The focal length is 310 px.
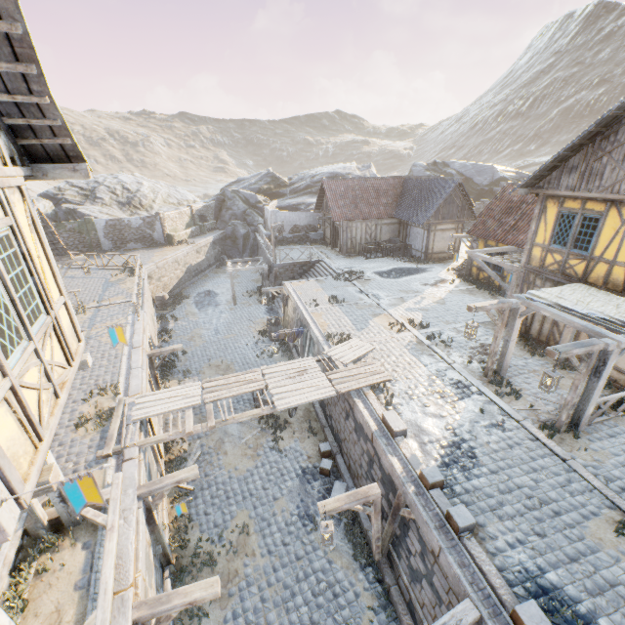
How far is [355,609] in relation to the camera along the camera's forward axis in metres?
8.02

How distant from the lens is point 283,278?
25.8m

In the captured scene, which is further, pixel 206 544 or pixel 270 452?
pixel 270 452

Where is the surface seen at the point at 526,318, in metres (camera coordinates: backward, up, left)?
(-13.52, -0.27, -9.28)

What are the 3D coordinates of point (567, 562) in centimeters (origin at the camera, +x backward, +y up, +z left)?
(-604, -484, -493)

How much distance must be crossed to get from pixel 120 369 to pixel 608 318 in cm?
1624

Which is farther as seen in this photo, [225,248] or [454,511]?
[225,248]

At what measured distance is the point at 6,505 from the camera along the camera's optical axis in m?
2.92

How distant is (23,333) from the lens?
393cm

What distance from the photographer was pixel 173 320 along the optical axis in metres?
23.6

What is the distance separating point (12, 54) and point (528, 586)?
11444 mm

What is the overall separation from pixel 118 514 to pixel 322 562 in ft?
18.8

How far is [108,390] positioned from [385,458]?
380 inches

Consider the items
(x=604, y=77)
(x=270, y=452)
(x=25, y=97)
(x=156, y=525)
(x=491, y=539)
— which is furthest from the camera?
(x=604, y=77)

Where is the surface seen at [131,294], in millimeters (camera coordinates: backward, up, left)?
(-19625, 1135, 11376)

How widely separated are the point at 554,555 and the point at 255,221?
37107 millimetres

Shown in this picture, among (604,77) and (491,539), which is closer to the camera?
(491,539)

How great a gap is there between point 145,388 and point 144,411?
1868 mm

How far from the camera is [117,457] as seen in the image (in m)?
8.47

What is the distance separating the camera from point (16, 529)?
5.84 meters

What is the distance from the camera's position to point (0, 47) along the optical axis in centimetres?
384

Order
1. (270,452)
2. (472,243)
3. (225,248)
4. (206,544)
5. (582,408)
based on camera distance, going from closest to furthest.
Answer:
(582,408) → (206,544) → (270,452) → (472,243) → (225,248)

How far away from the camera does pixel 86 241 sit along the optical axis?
95.9ft
